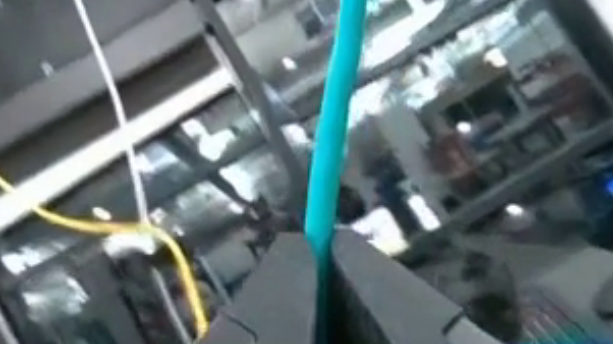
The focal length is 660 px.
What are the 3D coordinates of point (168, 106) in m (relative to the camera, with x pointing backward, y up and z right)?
(-3.303, 0.332, -0.711)

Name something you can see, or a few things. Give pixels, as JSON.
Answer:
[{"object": "teal cord", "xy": [322, 243]}]

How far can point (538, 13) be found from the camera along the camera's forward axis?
3.715m

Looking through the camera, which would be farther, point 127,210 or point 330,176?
point 127,210

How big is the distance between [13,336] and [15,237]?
1.641 ft

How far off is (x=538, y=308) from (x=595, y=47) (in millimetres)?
2824

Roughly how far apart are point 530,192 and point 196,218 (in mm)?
1777

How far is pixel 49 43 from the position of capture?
3.255 metres

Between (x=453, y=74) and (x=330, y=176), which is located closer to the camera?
(x=330, y=176)

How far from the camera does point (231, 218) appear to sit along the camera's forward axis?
3.289 m

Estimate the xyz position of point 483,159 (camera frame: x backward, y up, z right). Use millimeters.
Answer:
(-3628, 67, 936)

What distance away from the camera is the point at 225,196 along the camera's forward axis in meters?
3.292

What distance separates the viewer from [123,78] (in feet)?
10.652

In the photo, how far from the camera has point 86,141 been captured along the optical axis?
10.704 ft

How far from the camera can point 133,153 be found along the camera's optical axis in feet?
10.713

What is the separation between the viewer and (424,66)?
11.967ft

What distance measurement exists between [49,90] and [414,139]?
6.303ft

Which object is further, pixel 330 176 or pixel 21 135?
pixel 21 135
